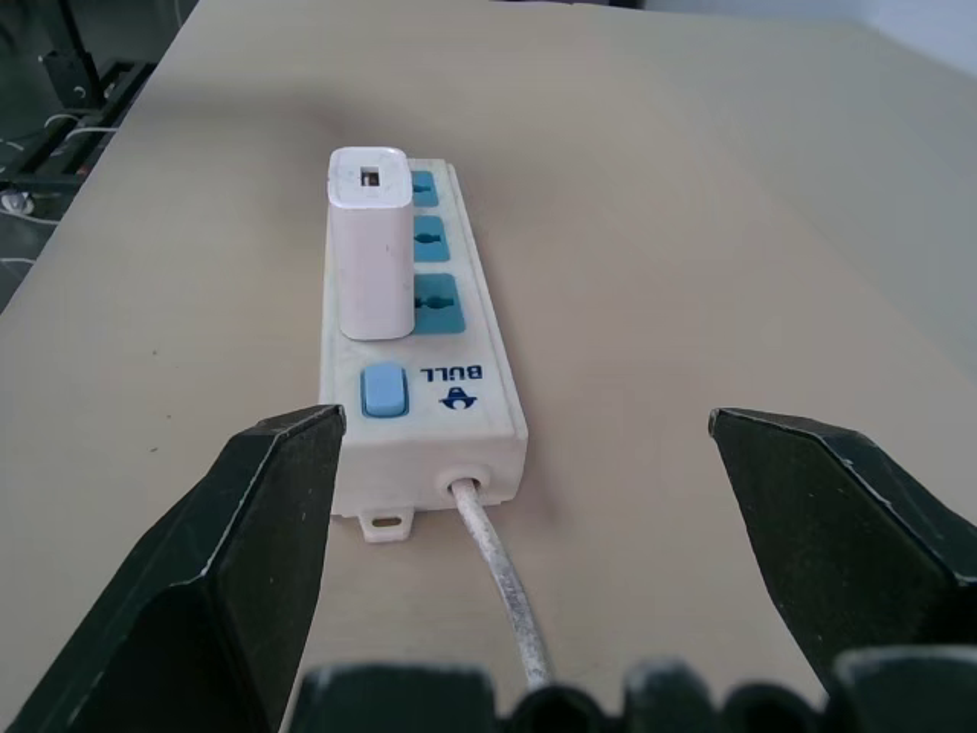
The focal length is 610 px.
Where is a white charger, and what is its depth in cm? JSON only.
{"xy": [371, 190], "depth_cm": 16.6}
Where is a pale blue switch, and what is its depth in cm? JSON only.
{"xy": [382, 381], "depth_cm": 17.4}
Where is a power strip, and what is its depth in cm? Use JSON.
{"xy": [429, 397], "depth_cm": 17.5}
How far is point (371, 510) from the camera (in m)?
0.177
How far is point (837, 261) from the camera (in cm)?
35.3
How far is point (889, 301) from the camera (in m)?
0.328
